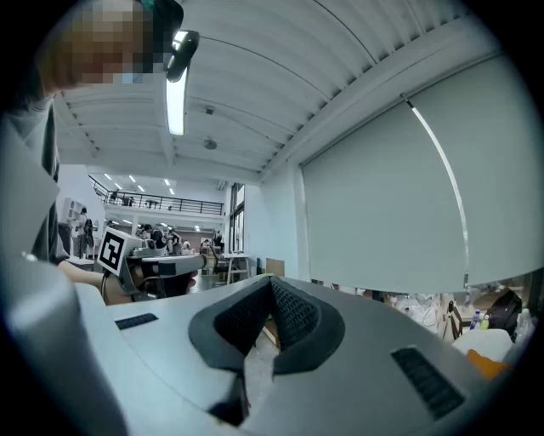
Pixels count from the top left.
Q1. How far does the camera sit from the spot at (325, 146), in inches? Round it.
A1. Approximately 63 inches.

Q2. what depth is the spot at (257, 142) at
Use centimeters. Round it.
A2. Approximately 195 centimeters.

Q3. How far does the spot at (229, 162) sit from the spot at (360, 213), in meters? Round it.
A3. Approximately 2.42 meters.

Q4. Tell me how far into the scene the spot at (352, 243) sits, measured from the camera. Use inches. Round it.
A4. Approximately 48 inches.

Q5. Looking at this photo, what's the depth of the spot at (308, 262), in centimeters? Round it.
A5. Approximately 173 centimeters.

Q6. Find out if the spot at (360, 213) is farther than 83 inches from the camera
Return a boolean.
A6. False

